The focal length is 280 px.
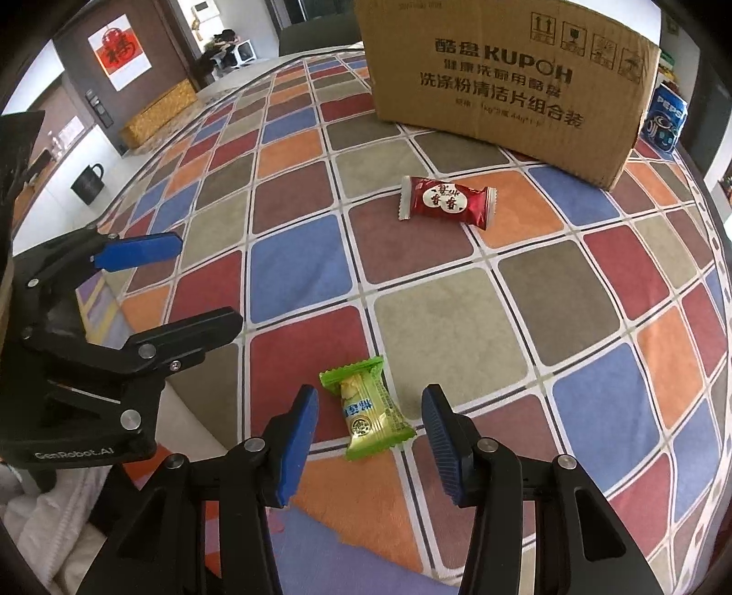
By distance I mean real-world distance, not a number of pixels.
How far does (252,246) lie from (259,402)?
0.374 ft

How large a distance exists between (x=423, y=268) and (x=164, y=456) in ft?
0.66

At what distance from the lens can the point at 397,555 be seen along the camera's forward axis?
0.295 ft

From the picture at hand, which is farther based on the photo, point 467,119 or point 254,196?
point 254,196

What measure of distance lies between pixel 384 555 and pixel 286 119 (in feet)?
1.38

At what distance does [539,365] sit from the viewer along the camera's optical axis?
0.12 metres

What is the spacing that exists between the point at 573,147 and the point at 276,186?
0.820 feet

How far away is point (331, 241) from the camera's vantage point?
176 mm

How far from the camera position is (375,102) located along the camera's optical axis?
0.698ft

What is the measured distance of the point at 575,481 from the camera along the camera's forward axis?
0.174 feet

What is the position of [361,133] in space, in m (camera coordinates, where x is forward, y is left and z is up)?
(0.234, 0.009, 0.176)

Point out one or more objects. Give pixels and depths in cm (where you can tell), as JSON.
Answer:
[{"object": "brown cardboard box", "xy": [508, 78]}, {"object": "small green snack packet", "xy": [369, 408], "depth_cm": 11.4}, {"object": "blue Pepsi can", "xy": [664, 120]}, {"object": "red snack packet", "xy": [445, 202], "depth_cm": 15.4}, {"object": "checked tablecloth", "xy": [302, 270], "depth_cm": 17.1}]

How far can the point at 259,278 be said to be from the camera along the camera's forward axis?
0.17 metres

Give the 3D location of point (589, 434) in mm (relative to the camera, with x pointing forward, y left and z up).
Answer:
(100, -109, -59)

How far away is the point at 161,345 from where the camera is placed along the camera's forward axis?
82 mm

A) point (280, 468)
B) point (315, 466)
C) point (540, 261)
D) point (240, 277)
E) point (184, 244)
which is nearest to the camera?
point (280, 468)

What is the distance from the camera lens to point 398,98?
0.647ft

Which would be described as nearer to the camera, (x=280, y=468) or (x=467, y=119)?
(x=280, y=468)
